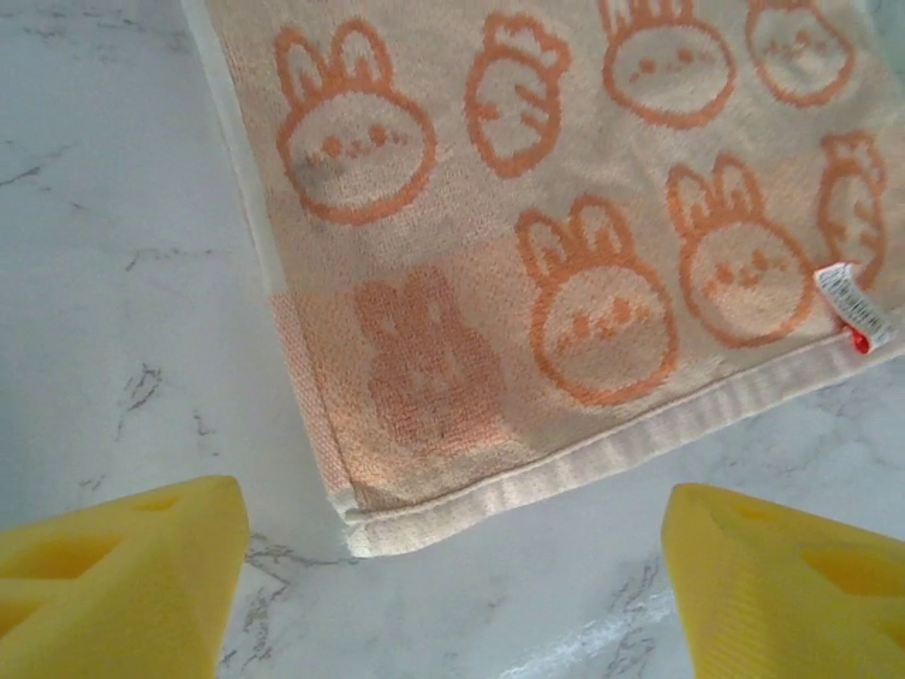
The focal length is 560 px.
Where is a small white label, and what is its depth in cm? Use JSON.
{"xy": [846, 297], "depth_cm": 20.6}
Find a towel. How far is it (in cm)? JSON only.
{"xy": [545, 222], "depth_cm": 18.7}
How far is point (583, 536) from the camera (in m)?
0.17
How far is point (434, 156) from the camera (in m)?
0.18
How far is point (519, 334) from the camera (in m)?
0.18
